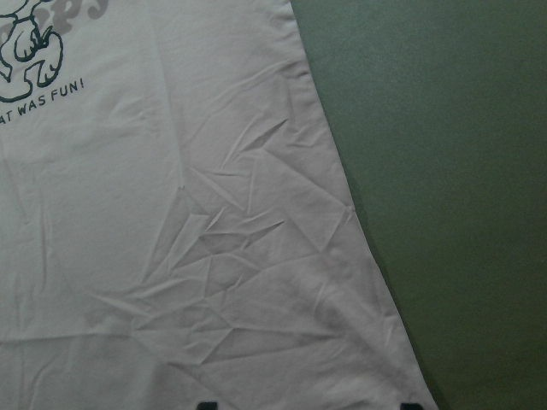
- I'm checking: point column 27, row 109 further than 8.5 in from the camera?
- yes
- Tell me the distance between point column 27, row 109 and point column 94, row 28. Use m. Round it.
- Around 0.09 m.
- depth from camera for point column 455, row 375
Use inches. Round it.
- Around 9 in.
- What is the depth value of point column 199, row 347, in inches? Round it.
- Maybe 10 in.
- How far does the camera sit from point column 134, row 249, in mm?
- Looks like 290 mm.
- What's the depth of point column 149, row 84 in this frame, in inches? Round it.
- Roughly 13 in.
